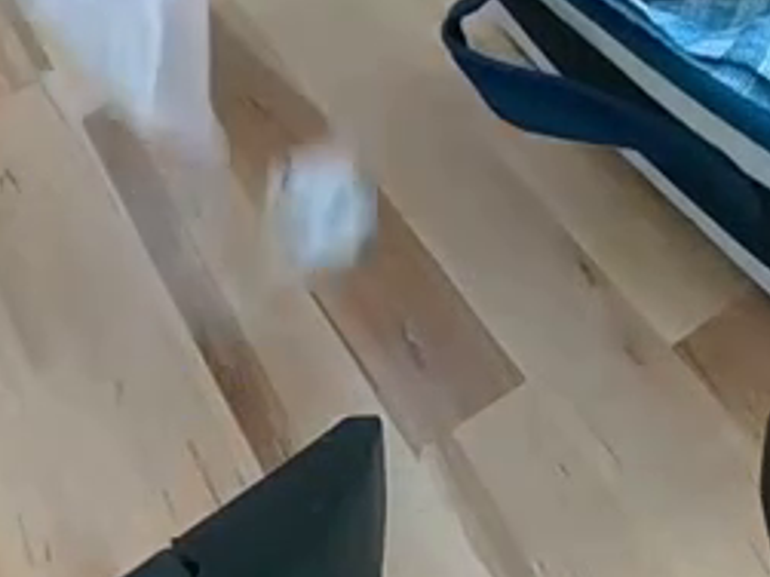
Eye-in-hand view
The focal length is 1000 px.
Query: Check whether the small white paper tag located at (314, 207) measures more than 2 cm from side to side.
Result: yes
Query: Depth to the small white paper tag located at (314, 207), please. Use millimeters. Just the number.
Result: 388
